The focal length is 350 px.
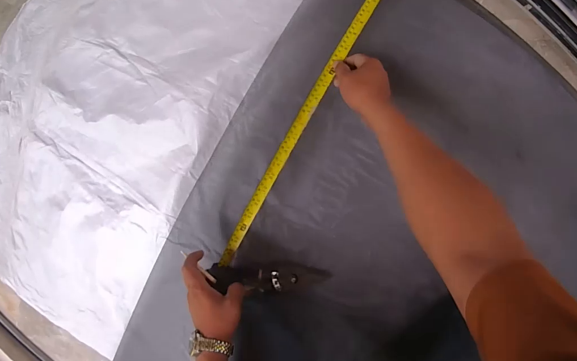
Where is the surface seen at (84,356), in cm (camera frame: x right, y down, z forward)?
(-54.6, 47.0, 72.1)

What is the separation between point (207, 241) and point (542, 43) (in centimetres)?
83.9

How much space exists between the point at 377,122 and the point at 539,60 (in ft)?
1.577

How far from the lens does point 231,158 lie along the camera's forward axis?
628 mm

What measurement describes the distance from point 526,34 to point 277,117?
570 millimetres

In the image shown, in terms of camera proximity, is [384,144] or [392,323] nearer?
[384,144]

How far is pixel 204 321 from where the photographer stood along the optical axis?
0.483 m

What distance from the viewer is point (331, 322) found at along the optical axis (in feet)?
2.189

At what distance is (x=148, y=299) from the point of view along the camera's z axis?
66.8 centimetres

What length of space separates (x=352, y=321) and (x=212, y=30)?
2.084 feet

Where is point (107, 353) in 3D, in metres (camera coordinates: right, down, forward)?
(-0.457, 0.435, 0.709)

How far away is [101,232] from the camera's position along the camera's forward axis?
25.70 inches

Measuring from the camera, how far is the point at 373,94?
0.456 meters

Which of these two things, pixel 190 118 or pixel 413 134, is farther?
pixel 190 118

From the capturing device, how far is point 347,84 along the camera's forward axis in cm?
49.0

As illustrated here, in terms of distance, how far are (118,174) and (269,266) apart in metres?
0.350

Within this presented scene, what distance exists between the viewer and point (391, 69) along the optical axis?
604 millimetres

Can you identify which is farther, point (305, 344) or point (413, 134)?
point (305, 344)

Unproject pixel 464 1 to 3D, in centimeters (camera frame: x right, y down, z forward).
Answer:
(35.4, -36.2, 57.4)

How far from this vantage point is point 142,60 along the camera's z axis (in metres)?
0.618

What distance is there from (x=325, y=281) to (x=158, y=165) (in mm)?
386
